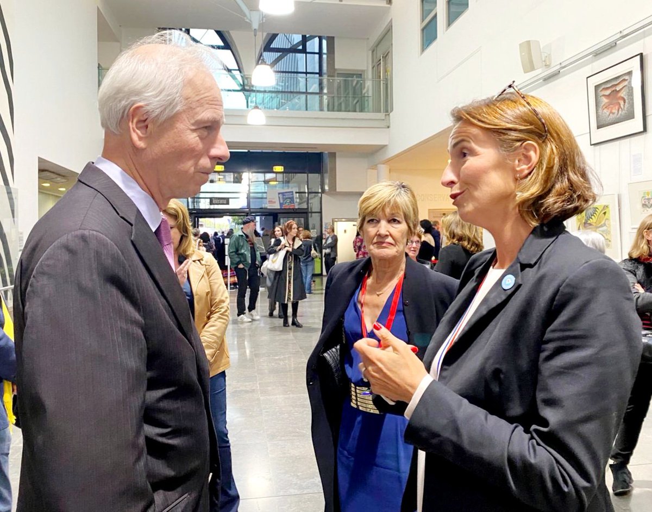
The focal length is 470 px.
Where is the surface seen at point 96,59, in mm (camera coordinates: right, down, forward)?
(-5160, -4425, 10617)

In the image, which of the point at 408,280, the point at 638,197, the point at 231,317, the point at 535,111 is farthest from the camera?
the point at 231,317

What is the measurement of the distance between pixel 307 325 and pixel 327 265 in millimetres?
6581

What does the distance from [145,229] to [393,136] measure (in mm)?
13125

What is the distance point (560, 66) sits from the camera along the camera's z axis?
6336 mm

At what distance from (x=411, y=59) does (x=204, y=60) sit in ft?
39.3

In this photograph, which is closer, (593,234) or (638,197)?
(593,234)

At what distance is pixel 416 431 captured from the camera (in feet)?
3.18

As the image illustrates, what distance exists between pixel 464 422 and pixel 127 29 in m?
16.1

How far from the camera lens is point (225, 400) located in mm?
2691

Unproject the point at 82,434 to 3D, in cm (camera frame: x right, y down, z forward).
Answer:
(-39, 28, 75)

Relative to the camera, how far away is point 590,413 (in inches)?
33.1

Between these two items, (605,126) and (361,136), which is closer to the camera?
(605,126)

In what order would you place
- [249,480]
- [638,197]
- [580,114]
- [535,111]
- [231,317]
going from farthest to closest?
[231,317] → [580,114] → [638,197] → [249,480] → [535,111]

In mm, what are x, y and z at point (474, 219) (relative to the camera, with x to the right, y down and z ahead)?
(369, -90, 1174)

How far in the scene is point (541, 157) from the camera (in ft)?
3.47

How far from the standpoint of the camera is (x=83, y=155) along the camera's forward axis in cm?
958

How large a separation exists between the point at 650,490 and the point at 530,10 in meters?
6.62

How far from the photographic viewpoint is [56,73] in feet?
26.0

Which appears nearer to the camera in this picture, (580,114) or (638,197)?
(638,197)

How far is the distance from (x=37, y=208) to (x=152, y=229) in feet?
24.4

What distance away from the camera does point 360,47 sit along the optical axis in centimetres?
1576

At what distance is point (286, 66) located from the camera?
1761cm
